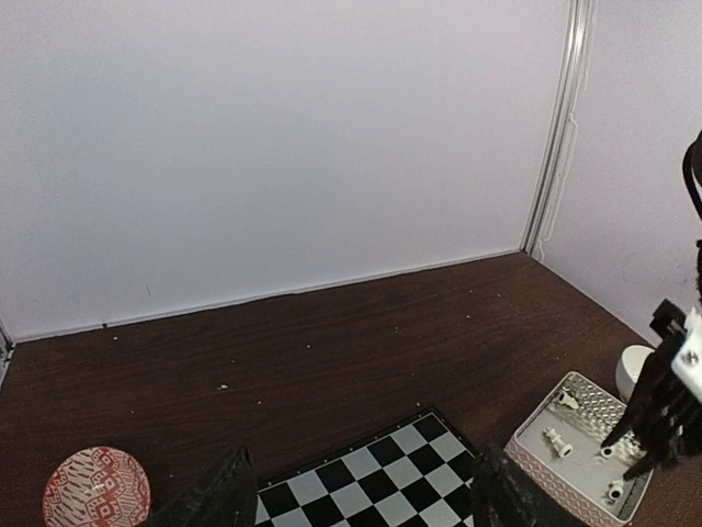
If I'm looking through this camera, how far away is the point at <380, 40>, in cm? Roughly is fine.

51 cm

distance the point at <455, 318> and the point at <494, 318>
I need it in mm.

75 mm

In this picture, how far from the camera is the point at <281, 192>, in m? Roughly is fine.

0.57 m

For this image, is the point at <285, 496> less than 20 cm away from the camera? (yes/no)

No

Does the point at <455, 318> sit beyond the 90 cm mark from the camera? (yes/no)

No

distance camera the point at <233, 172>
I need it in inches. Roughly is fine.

20 in

